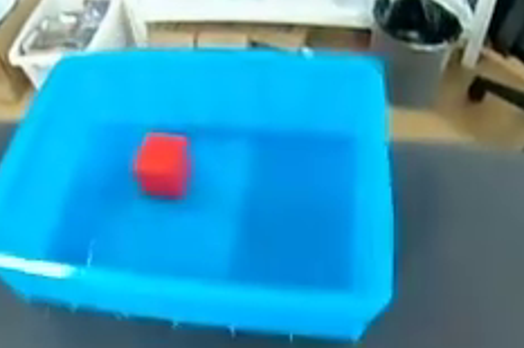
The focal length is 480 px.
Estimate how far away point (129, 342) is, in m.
0.270
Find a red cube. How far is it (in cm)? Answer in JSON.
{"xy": [165, 162], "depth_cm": 30.0}
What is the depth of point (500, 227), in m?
0.297
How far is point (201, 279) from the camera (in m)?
0.289
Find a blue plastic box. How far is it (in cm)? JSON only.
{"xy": [273, 245], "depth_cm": 29.8}
